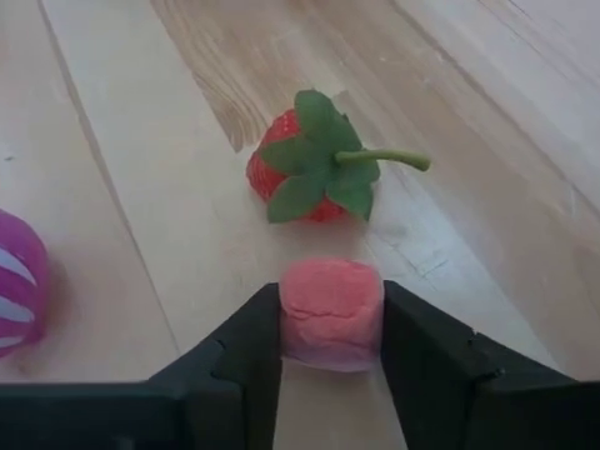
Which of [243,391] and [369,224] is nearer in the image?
[243,391]

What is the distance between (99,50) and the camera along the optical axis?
16.8 cm

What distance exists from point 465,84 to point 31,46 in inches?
7.15

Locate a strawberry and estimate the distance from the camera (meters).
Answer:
[308,164], 0.101 meters

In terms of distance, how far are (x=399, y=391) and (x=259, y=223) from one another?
65 millimetres

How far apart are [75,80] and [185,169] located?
71mm

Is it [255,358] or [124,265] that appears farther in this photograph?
[124,265]

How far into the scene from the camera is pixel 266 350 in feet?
0.256

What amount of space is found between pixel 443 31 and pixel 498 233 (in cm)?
7.4

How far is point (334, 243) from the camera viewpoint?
122mm

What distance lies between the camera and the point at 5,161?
0.514 feet

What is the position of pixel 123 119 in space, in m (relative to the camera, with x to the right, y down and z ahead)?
(-0.067, -0.040, 0.153)

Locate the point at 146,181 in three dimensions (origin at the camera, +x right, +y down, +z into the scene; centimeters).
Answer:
(-5.4, -1.5, 14.1)

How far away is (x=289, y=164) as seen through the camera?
0.099m

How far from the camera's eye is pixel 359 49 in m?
0.145

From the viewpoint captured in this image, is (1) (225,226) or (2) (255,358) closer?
(2) (255,358)

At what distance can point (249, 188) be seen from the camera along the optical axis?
13.3 centimetres

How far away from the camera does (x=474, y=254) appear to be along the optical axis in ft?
0.375
